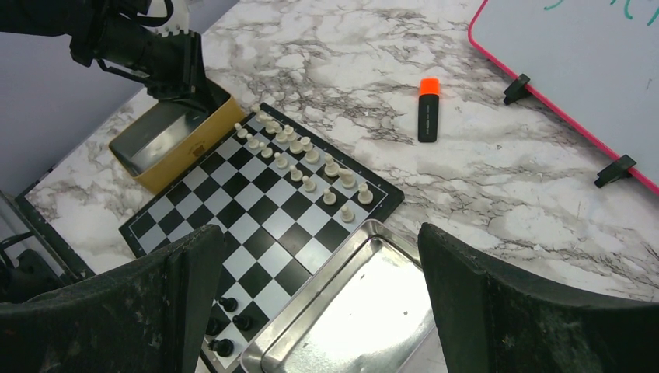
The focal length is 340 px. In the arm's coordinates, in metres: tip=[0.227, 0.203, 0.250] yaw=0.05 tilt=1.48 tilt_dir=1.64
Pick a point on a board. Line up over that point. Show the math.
Board: pixel (234, 192)
Spot straight below the gripper: (378, 335)
Offset right in the picture ≈ -0.176 m
Offset up in the picture ≈ 0.186 m
Picture right, in the arm's axes = (cos(yaw), sin(yaw)) = (cos(0.05), sin(0.05)) = (0.999, 0.050)
Picture up, in the arm's axes = (-sin(yaw), cos(yaw)) = (-0.050, 0.999)
Move = offset right × picture right + offset up × picture up = -0.176 × (0.999, 0.050) + 0.186 × (-0.050, 0.999) = (-0.185, 0.177) m
Target = tip + move = (0.227, 0.203) + (-0.185, 0.177) = (0.042, 0.380) m
Length of the move = √((-0.185)² + 0.177²) = 0.256 m
Already lined up (within 0.02 m)? 0.256 ≥ 0.02, so no
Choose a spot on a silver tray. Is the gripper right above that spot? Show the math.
Silver tray: pixel (353, 324)
Spot straight below the gripper: (378, 335)
Offset right in the picture ≈ -0.025 m
Offset up in the picture ≈ 0.012 m
Picture right, in the arm's axes = (cos(yaw), sin(yaw)) = (cos(0.05), sin(0.05)) = (0.999, 0.050)
Picture up, in the arm's axes = (-sin(yaw), cos(yaw)) = (-0.050, 0.999)
Move = offset right × picture right + offset up × picture up = -0.025 × (0.999, 0.050) + 0.012 × (-0.050, 0.999) = (-0.026, 0.011) m
Target = tip + move = (0.227, 0.203) + (-0.026, 0.011) = (0.201, 0.214) m
Length of the move = √((-0.026)² + 0.011²) = 0.028 m
Lined up (within 0.02 m)? 0.028 ≥ 0.02, so no
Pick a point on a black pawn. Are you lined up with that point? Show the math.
Black pawn: pixel (221, 347)
Spot straight below the gripper: (378, 335)
Offset right in the picture ≈ -0.161 m
Offset up in the picture ≈ -0.007 m
Picture right, in the arm's axes = (cos(yaw), sin(yaw)) = (cos(0.05), sin(0.05)) = (0.999, 0.050)
Picture up, in the arm's axes = (-sin(yaw), cos(yaw)) = (-0.050, 0.999)
Move = offset right × picture right + offset up × picture up = -0.161 × (0.999, 0.050) + (-0.007) × (-0.050, 0.999) = (-0.160, -0.015) m
Target = tip + move = (0.227, 0.203) + (-0.160, -0.015) = (0.067, 0.188) m
Length of the move = √((-0.160)² + (-0.015)²) = 0.161 m
Lined up (within 0.02 m)? 0.161 ≥ 0.02, so no
